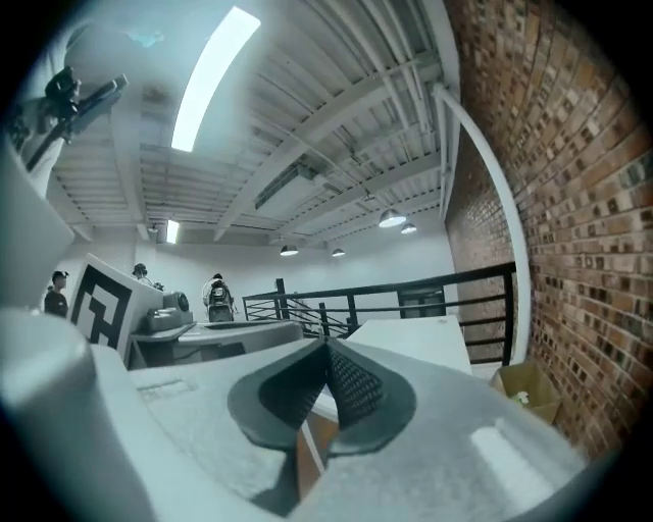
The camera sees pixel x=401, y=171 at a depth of 256 cm.
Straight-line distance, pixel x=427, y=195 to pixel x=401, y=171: 202 cm.
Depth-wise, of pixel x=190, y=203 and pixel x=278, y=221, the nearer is pixel x=190, y=203.
